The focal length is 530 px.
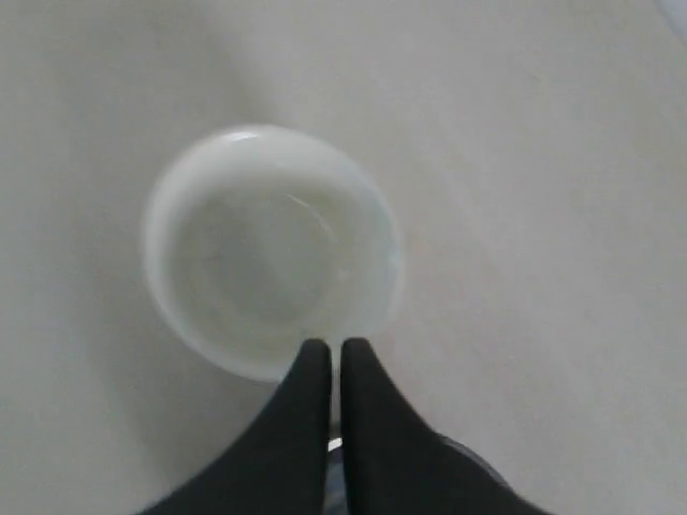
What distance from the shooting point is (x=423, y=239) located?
337mm

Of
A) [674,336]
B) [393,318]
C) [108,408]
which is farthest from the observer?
[674,336]

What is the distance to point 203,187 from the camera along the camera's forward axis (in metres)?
0.284

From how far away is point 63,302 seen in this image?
0.896 ft

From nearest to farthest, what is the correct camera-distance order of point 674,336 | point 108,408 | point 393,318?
point 108,408 → point 393,318 → point 674,336

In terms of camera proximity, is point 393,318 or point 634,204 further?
point 634,204

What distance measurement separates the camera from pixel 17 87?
0.291 metres

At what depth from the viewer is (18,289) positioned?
26.9 centimetres

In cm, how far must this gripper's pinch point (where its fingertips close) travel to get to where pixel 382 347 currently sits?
19.7

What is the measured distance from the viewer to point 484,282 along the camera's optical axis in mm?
341

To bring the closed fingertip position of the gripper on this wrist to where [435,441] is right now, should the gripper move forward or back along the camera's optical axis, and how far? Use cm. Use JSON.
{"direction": "back", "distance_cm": 4.5}

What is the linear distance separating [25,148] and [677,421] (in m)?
0.433

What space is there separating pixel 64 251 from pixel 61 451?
9.8 cm

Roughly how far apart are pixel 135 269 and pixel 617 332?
1.016ft

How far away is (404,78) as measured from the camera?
0.364 metres

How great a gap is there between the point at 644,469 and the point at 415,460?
0.345m

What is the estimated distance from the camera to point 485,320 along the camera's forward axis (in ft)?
1.099

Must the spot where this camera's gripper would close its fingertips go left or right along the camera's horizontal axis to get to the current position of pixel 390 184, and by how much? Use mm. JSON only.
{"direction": "right", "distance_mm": 32}

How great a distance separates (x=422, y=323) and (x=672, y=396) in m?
0.185

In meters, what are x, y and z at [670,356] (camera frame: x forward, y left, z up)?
(0.367, -0.225, -0.083)

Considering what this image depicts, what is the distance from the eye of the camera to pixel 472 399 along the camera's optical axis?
31.9 centimetres

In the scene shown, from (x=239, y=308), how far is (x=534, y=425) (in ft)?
0.631

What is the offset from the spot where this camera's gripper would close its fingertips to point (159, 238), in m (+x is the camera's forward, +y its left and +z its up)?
(0.145, 0.091, 0.031)

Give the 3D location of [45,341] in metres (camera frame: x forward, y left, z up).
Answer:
(0.267, 0.148, -0.053)

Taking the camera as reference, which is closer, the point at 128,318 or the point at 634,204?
the point at 128,318

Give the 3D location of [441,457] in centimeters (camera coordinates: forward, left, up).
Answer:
(7.2, -1.3, -3.0)

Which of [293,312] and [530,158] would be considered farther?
[530,158]
